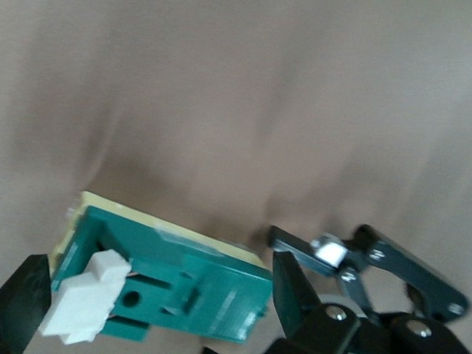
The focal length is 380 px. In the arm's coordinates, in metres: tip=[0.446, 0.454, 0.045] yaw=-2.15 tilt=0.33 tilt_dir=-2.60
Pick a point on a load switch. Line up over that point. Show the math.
Load switch: at (185, 276)
Going straight down, the gripper lands at: (157, 246)
Offset right in the image: about 0.015 m
Offset up in the image: about -0.023 m
Image right, in the arm's axes = (cos(yaw), sin(yaw)) = (cos(-2.15), sin(-2.15)) = (-0.547, -0.837)
Image up, in the arm's axes = (-sin(yaw), cos(yaw)) = (0.837, -0.547)
Move = offset right * image right + offset up * image up = 0.015 * (-0.547, -0.837) + (-0.023) * (0.837, -0.547) = (-0.027, 0.000) m
New position = tip + move = (0.446, 0.454) + (-0.027, 0.000) = (0.419, 0.454) m
Distance to move = sqrt((-0.027)^2 + 0.000^2) = 0.027 m
Already lined up (within 0.02 m)? 0.027 >= 0.02, so no
